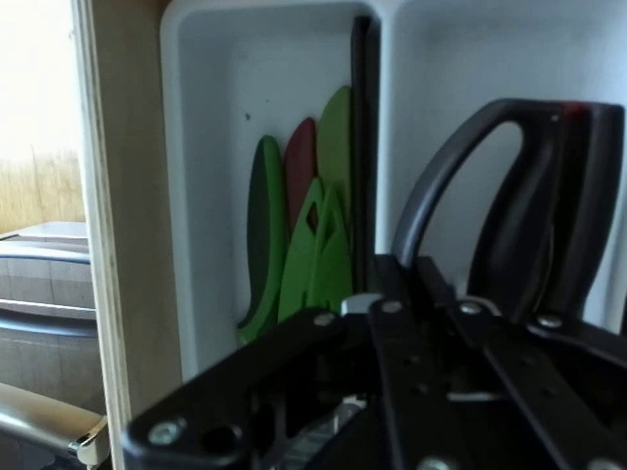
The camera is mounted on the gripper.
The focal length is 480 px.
Does the scissors seen at (434, 175) fall at a range of less than 0.088 m from the camera? Reply YES or NO.
NO
Which of the surface at (326, 179) and the surface at (503, 274) is the camera farther from?
The surface at (326, 179).
Depth estimate for the surface at (613, 397), please.
I'd estimate 0.105 m.
Now determine: the white divider seen at (386, 130) or the surface at (577, 131), which is farther from the camera?
Looks like the white divider seen at (386, 130).
What is the depth value of the surface at (413, 245)?
The surface at (413, 245) sits about 0.162 m away.
the surface at (28, 284) or the surface at (26, 162) nearer to camera
Pretty sure it's the surface at (28, 284).
